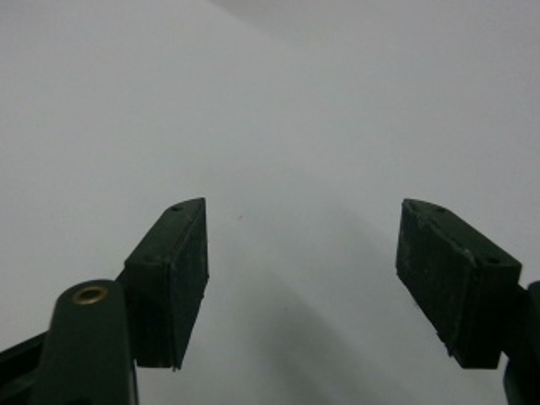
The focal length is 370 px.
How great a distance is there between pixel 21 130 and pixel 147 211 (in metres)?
0.082

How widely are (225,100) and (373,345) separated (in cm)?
13.6

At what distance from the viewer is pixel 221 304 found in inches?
5.22

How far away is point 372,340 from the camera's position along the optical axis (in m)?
0.127

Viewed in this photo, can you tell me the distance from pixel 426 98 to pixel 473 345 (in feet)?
0.513

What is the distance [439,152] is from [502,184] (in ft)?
0.101

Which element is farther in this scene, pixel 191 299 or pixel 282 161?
pixel 282 161

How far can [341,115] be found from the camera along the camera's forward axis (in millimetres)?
188

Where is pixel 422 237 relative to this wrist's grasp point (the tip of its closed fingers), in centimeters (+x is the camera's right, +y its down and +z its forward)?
(2.8, 0.0, -2.4)

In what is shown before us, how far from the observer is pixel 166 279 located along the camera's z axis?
6.9 cm

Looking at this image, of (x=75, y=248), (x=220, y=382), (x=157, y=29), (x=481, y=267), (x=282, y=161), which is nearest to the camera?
(x=481, y=267)

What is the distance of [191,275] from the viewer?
0.084m

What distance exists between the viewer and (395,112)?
0.191 m

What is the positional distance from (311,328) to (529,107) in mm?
172

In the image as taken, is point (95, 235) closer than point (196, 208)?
No

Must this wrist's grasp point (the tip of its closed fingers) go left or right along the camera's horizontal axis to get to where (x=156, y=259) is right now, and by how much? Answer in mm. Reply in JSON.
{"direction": "left", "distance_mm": 32}

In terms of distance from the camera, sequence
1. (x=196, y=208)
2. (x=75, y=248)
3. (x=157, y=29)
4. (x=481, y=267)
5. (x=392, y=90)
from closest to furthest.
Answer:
1. (x=481, y=267)
2. (x=196, y=208)
3. (x=75, y=248)
4. (x=392, y=90)
5. (x=157, y=29)

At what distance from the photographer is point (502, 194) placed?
16.3cm

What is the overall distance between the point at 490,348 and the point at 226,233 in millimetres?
99

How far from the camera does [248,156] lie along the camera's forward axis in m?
0.171

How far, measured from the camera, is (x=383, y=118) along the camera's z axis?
0.188 metres

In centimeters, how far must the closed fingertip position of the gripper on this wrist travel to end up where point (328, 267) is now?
3.6

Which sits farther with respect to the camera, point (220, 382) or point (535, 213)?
point (535, 213)

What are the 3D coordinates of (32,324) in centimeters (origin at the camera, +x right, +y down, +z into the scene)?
(-8.2, 4.2, 12.6)

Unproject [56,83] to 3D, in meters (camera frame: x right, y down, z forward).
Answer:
(-0.114, -0.063, 0.194)

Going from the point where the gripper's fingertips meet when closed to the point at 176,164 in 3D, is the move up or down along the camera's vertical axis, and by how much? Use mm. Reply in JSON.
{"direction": "up", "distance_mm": 26}

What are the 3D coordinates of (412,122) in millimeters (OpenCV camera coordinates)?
(73, -41, 187)
